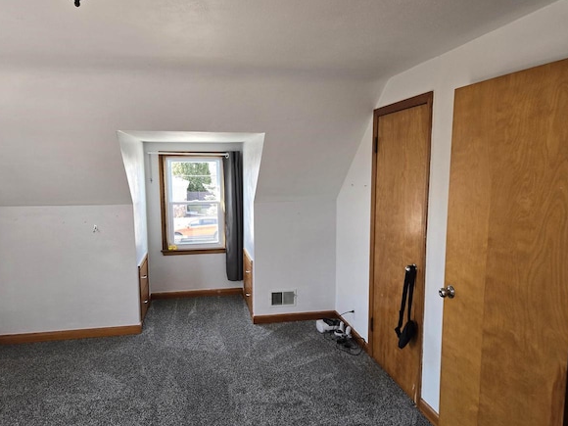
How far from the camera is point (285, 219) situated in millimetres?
3789

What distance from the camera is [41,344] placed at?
3414mm

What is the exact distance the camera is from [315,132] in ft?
10.3

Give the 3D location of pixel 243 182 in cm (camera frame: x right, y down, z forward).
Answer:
(-47, -35, 447)

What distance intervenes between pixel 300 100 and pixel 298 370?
80.2 inches

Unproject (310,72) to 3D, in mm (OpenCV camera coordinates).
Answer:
(176, -918, 2539)

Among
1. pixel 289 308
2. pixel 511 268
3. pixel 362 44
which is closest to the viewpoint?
pixel 511 268

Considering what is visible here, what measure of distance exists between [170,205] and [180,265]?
29.3 inches

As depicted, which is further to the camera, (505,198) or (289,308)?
(289,308)

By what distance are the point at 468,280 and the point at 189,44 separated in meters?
1.80

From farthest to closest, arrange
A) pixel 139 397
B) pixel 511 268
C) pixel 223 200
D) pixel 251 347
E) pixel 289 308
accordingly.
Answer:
pixel 223 200 > pixel 289 308 > pixel 251 347 > pixel 139 397 > pixel 511 268

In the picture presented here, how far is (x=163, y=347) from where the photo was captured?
3.33 m

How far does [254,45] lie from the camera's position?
77.9 inches

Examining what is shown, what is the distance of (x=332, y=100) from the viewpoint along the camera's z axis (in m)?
2.91

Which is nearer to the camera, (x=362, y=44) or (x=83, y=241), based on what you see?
(x=362, y=44)

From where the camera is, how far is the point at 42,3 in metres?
1.44

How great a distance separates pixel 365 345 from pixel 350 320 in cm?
40

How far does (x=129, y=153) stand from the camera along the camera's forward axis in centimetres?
352

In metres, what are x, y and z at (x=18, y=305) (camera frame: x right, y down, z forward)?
(-2.41, 0.83, 3.44)

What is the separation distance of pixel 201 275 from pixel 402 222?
2838mm

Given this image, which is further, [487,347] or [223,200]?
[223,200]

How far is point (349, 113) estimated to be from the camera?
9.97 ft

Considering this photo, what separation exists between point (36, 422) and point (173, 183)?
2791mm
